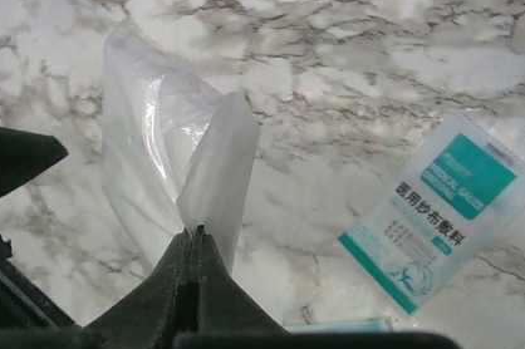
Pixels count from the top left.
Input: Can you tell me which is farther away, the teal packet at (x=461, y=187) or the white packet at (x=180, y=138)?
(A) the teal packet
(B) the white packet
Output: A
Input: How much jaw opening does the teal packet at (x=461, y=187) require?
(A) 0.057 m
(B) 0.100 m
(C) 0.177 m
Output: A
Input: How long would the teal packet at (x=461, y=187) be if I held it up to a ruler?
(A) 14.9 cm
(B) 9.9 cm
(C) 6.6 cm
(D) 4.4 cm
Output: B
